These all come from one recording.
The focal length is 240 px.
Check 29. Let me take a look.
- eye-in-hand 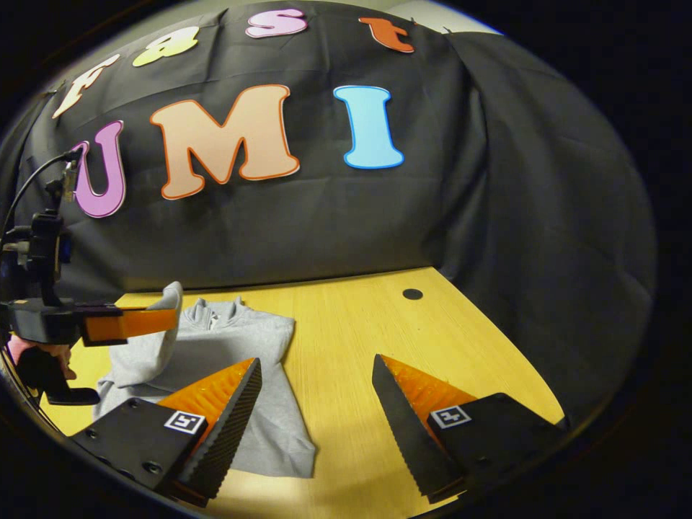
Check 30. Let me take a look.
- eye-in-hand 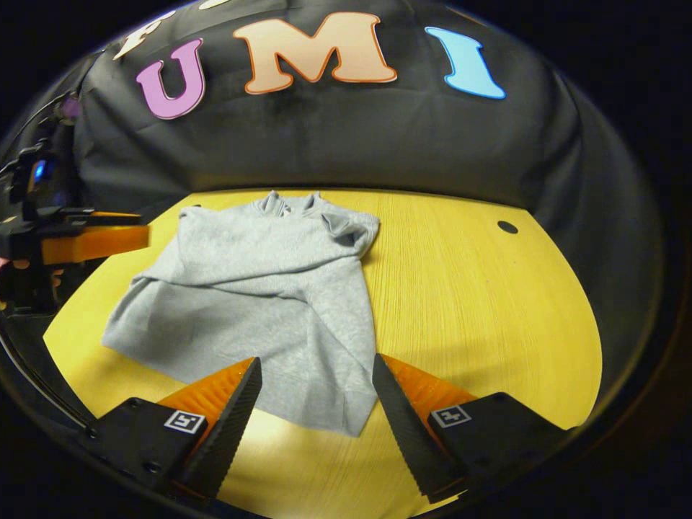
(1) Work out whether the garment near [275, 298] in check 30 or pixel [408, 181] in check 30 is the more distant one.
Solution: Pixel [408, 181] in check 30.
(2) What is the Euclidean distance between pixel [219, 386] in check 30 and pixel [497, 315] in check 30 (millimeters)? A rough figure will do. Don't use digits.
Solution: Three hundred six millimetres.
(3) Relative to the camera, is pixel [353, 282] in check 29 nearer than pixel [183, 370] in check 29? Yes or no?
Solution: No.
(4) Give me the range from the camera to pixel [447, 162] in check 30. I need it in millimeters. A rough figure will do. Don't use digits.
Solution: Four hundred ninety-two millimetres.
